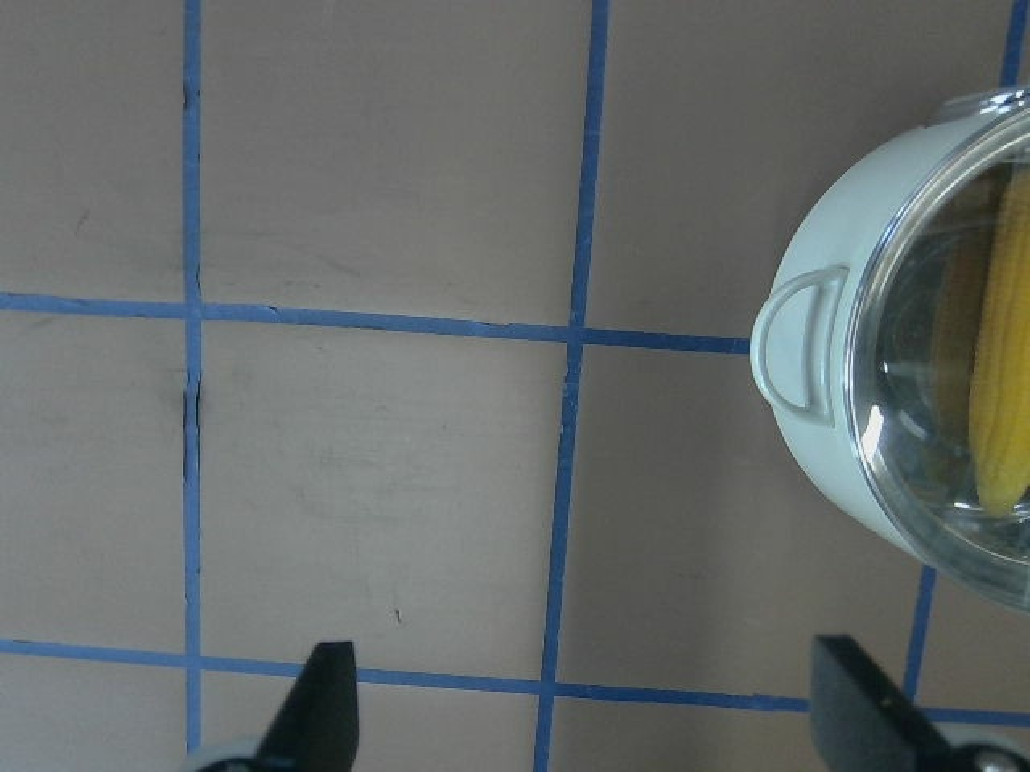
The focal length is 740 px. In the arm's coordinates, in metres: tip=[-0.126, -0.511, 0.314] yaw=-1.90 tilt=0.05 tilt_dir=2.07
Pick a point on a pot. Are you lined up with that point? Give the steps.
Pot: pixel (863, 381)
Where the gripper would land: (555, 410)
Gap right in the image ≈ 0.134 m
Gap up in the image ≈ 0.035 m
Image right, in the arm's axes = (cos(yaw), sin(yaw)) = (cos(-1.90), sin(-1.90)) = (-0.323, -0.946)
Image up, in the arm's axes = (-sin(yaw), cos(yaw)) = (0.946, -0.323)
Move = gap right × image right + gap up × image up = 0.134 × (-0.323, -0.946) + 0.035 × (0.946, -0.323) = (-0.010, -0.138) m
Target = tip + move = (-0.126, -0.511) + (-0.010, -0.138) = (-0.136, -0.649) m
Length of the move = √((-0.010)² + (-0.138)²) = 0.138 m
Lined up (within 0.02 m)? 0.138 ≥ 0.02, so no
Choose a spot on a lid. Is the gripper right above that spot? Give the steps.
Lid: pixel (939, 328)
Where the gripper would land: (555, 410)
Gap right in the image ≈ 0.219 m
Gap up in the image ≈ 0.052 m
Image right, in the arm's axes = (cos(yaw), sin(yaw)) = (cos(-1.90), sin(-1.90)) = (-0.323, -0.946)
Image up, in the arm's axes = (-sin(yaw), cos(yaw)) = (0.946, -0.323)
Move = gap right × image right + gap up × image up = 0.219 × (-0.323, -0.946) + 0.052 × (0.946, -0.323) = (-0.022, -0.224) m
Target = tip + move = (-0.126, -0.511) + (-0.022, -0.224) = (-0.148, -0.735) m
Length of the move = √((-0.022)² + (-0.224)²) = 0.225 m
Lined up (within 0.02 m)? 0.225 ≥ 0.02, so no
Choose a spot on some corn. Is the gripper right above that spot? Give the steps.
Corn: pixel (1000, 398)
Where the gripper would land: (555, 410)
Gap right in the image ≈ 0.228 m
Gap up in the image ≈ 0.019 m
Image right, in the arm's axes = (cos(yaw), sin(yaw)) = (cos(-1.90), sin(-1.90)) = (-0.323, -0.946)
Image up, in the arm's axes = (-sin(yaw), cos(yaw)) = (0.946, -0.323)
Move = gap right × image right + gap up × image up = 0.228 × (-0.323, -0.946) + 0.019 × (0.946, -0.323) = (-0.056, -0.222) m
Target = tip + move = (-0.126, -0.511) + (-0.056, -0.222) = (-0.182, -0.733) m
Length of the move = √((-0.056)² + (-0.222)²) = 0.229 m
Lined up (within 0.02 m)? 0.229 ≥ 0.02, so no
